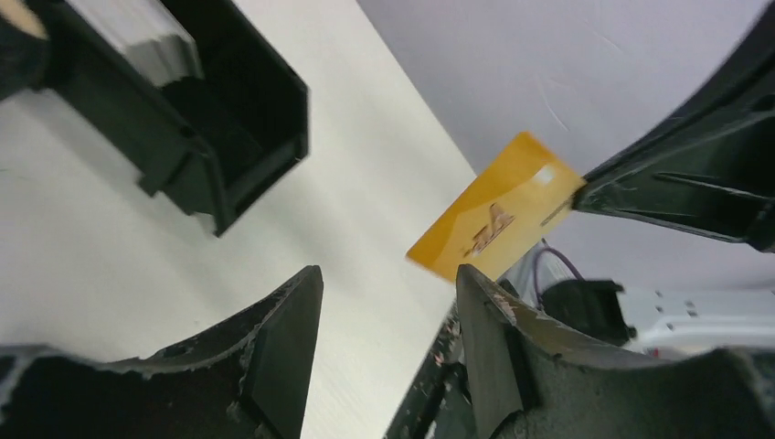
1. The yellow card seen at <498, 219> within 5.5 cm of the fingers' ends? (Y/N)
N
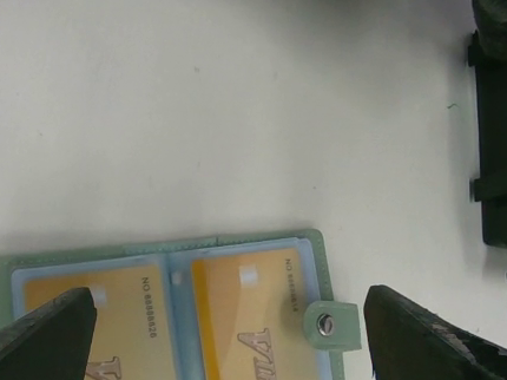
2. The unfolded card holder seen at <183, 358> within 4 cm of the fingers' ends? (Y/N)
N
